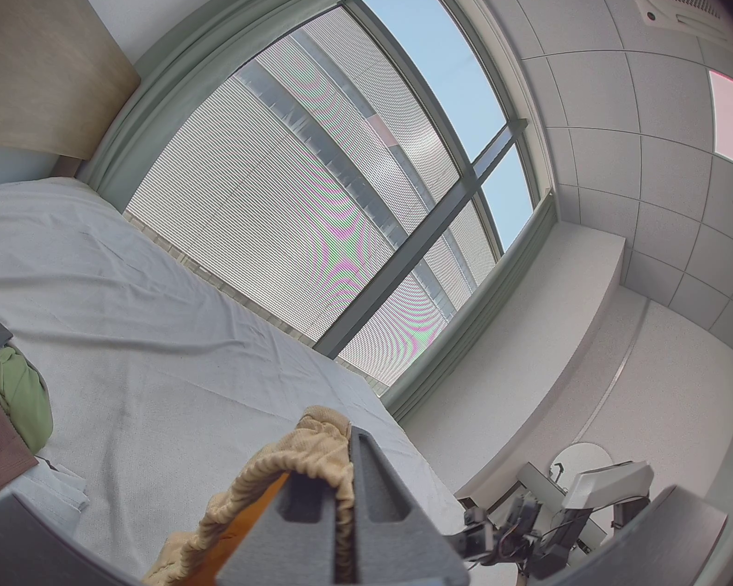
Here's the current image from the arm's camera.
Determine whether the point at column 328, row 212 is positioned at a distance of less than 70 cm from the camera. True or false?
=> False
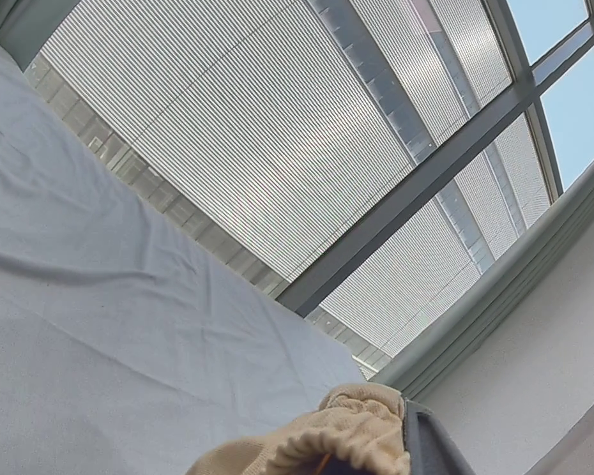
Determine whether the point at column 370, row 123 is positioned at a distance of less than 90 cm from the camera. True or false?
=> False
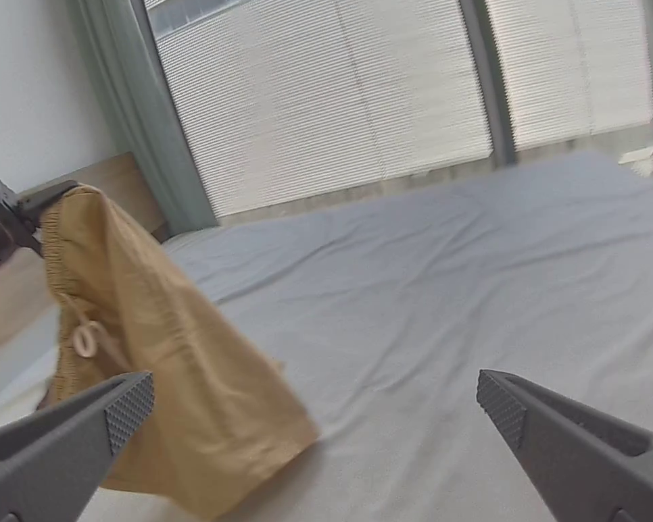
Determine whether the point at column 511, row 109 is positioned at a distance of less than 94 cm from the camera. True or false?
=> False
